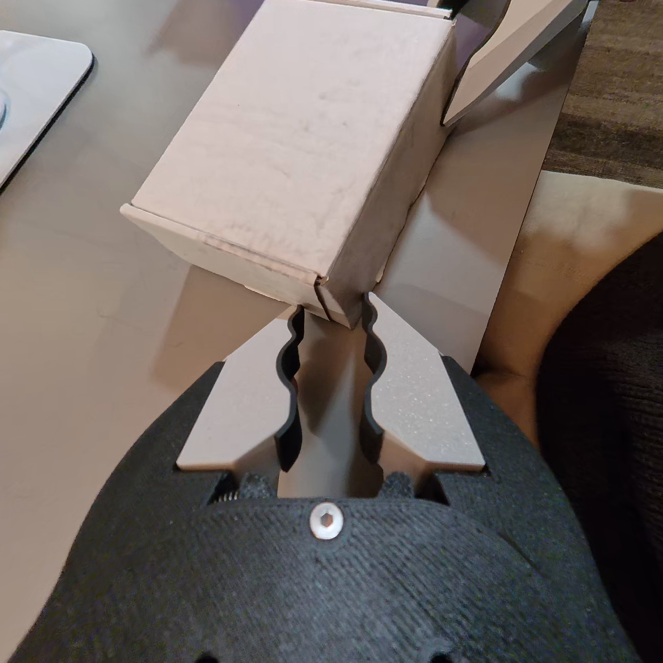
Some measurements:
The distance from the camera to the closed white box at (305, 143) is 12 cm.
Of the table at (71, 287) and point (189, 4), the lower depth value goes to the table at (71, 287).
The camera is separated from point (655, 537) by 13 cm.
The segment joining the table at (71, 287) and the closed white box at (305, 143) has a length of 19 cm.
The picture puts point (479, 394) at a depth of 8 cm.
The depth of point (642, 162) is 91 cm.
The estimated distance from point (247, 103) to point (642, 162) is 138 cm.
